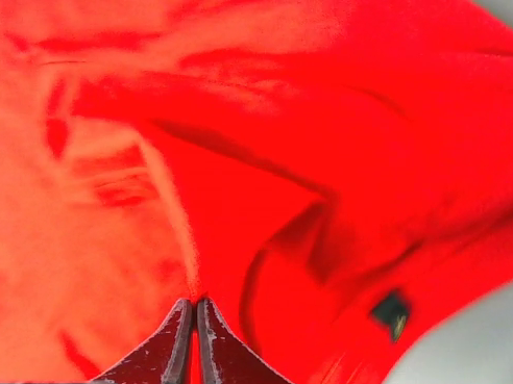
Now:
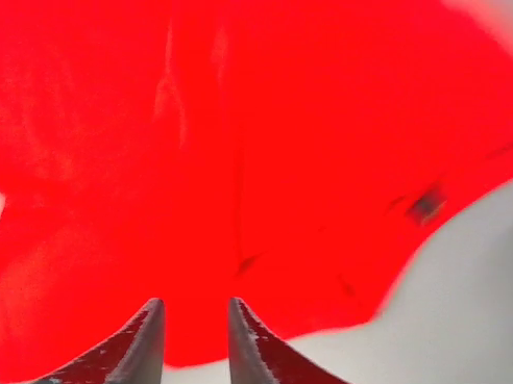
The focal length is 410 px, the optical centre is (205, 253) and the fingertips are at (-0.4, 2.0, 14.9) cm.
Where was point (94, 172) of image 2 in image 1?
[25, 259]
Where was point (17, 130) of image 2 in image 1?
out of view
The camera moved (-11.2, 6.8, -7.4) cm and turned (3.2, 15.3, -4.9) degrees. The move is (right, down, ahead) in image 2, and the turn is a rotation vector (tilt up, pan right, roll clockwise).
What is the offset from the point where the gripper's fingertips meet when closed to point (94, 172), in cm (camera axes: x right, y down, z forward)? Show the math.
Match in image 1: (25, 259)
Lens distortion: small
Corrected for the turn = (25, 259) rotated by (-3.2, -15.3, 4.9) degrees = (-128, 262)
Shift in x = -128 - 94 = -222 px
Pixels from centre = -128 - 205 = -333 px
Depth = (focal length · move right - pixels from centre · move ahead) / shift = (410 · (-11.2) - (-333) · (-7.4)) / (-222) = (-4592 - 2464.2) / (-222) = -7056.2 / (-222) = 31.8 cm
Right of the camera = (x - centre x) · depth / focal length = (94 - 205) · 31.8 / 410 = -8.6 cm
Down from the camera = (y - centre y) · depth / focal length = (172 - 253) · 31.8 / 410 = -6.3 cm
From the fingertips = (right, down, depth) - fingertips = (-8.6, -6.3, 31.8) - (-0.4, 2.0, 14.9) = (-8.2, -8.3, 16.9) cm
Is that point where the fingertips would close? no
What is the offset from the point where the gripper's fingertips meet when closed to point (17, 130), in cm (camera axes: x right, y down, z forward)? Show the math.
Match in image 1: out of view, so can't triangulate
Depth ≈ 32.6 cm
Right of the camera ≈ -15.1 cm
Down from the camera ≈ -9.9 cm
From the fingertips = (right, down, depth) - fingertips = (-15.1, -9.9, 32.6) - (-0.4, 2.0, 14.9) = (-14.7, -11.9, 17.7) cm
Is that point where the fingertips would close? no
